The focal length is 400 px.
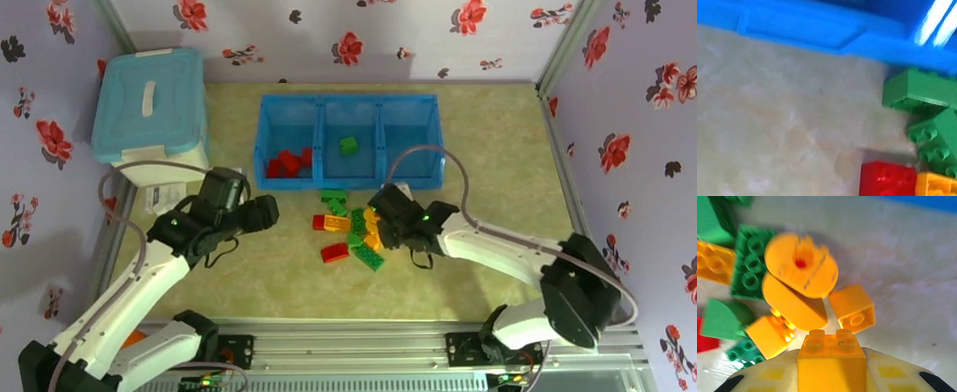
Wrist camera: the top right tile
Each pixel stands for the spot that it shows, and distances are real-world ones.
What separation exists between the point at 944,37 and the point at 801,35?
87 millimetres

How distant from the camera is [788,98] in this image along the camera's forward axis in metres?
0.276

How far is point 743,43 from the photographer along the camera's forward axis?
274mm

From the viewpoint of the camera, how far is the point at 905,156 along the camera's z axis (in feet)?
0.992

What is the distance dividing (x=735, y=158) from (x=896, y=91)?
0.402 ft

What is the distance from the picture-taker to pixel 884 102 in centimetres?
30.4

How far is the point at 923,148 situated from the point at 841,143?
6.3 centimetres

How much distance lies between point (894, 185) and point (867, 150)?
34mm

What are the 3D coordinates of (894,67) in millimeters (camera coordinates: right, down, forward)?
(50, -23, 319)

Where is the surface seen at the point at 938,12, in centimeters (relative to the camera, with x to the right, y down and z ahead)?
(6.3, -4.8, 24.5)

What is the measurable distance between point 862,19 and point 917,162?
120mm

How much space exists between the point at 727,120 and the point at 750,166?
3.3 cm

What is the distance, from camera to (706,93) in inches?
9.97

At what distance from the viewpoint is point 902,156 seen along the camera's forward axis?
0.301m

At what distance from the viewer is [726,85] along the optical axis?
260mm

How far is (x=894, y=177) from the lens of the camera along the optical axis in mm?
269

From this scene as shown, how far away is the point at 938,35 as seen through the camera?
25.6 centimetres

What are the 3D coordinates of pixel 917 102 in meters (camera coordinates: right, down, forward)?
(0.063, 0.004, 0.295)
